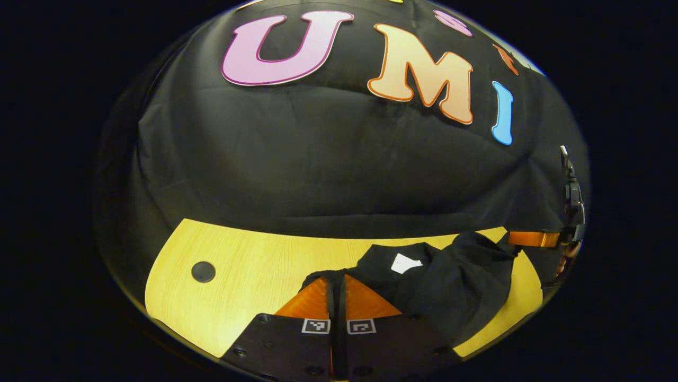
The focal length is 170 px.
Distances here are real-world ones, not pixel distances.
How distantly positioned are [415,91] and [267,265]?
20.04 inches

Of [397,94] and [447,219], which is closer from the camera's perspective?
[397,94]

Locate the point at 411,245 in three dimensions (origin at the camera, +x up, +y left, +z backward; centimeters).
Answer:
(-12.9, -15.7, -32.0)

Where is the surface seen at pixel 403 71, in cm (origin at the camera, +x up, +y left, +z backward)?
(31.5, -14.8, -26.5)

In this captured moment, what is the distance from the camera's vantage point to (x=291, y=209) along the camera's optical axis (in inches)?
16.52

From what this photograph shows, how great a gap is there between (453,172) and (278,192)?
0.497m

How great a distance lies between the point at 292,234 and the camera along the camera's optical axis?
1.515ft

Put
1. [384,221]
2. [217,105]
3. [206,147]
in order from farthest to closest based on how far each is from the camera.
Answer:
[384,221] > [206,147] > [217,105]

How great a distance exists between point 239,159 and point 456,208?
0.701 m

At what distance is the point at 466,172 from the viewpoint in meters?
0.422

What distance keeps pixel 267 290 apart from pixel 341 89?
0.436 m

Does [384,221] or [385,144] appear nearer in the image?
[385,144]

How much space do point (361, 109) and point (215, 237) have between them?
1.411 ft

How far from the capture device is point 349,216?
17.92 inches

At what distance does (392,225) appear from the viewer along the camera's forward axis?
0.502m

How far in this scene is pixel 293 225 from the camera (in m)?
0.446

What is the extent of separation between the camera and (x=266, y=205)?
0.403m

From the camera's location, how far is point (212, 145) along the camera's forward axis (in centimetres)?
30.9

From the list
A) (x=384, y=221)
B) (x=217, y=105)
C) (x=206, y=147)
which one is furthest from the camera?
(x=384, y=221)

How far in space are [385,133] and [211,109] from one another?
423mm

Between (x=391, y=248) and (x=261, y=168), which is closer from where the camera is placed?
(x=391, y=248)

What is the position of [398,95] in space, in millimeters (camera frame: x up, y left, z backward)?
(247, -133, -300)

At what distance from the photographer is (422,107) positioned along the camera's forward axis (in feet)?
1.040
